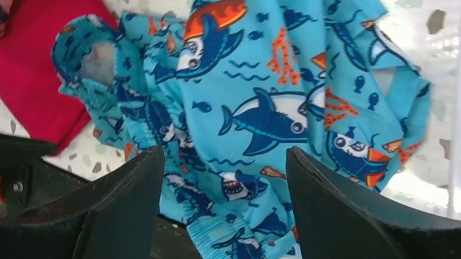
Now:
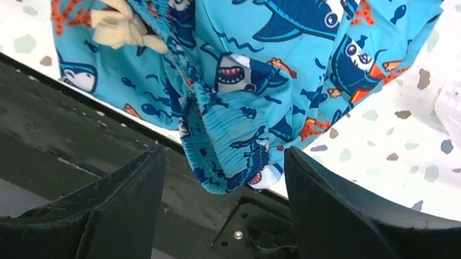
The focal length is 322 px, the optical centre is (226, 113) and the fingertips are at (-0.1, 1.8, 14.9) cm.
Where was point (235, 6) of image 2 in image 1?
[221, 136]
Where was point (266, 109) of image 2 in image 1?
[245, 213]
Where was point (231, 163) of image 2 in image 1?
out of view
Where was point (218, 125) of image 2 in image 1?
[200, 232]
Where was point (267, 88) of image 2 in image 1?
[258, 193]
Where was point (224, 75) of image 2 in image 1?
[229, 187]
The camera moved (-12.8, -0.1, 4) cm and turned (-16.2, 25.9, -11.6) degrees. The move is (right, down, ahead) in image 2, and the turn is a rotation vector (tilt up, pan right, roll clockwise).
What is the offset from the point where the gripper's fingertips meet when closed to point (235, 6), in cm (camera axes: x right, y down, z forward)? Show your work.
Match in image 1: (221, 136)
Lens distortion: small
Without the rotation = (221, 136) rotated by (16.2, -25.9, 11.6) degrees = (66, 22)
Shift in x = 66 - 235 = -169 px
Pixels from centre = 66 - 226 = -160 px
Depth = (focal length * move right - pixels from centre * move ahead) / shift = (322 * (-12.8) - (-160) * 4) / (-169) = (-4121.6 - (-640)) / (-169) = -3481.6 / (-169) = 20.6 cm
Right of the camera = (x - centre x) * depth / focal length = (235 - 226) * 20.6 / 322 = 0.6 cm
Down from the camera = (y - centre y) * depth / focal length = (6 - 113) * 20.6 / 322 = -6.8 cm
From the fingertips = (right, down, depth) - fingertips = (0.6, -6.8, 20.6) - (-0.1, 1.8, 14.9) = (0.7, -8.6, 5.7) cm
Between the fingers? no
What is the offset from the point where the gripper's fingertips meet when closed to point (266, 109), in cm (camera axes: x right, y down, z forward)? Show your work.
Match in image 1: (245, 213)
Lens distortion: small
Without the rotation = (245, 213) rotated by (16.2, -25.9, 11.6) degrees = (82, 109)
Shift in x = 82 - 266 = -184 px
Pixels from centre = 82 - 226 = -144 px
Depth = (focal length * move right - pixels from centre * move ahead) / shift = (322 * (-12.8) - (-144) * 4) / (-184) = (-4121.6 - (-576)) / (-184) = -3545.6 / (-184) = 19.3 cm
Right of the camera = (x - centre x) * depth / focal length = (266 - 226) * 19.3 / 322 = 2.4 cm
Down from the camera = (y - centre y) * depth / focal length = (109 - 113) * 19.3 / 322 = -0.2 cm
From the fingertips = (right, down, depth) - fingertips = (2.4, -0.2, 19.3) - (-0.1, 1.8, 14.9) = (2.5, -2.0, 4.4) cm
Between the fingers? no
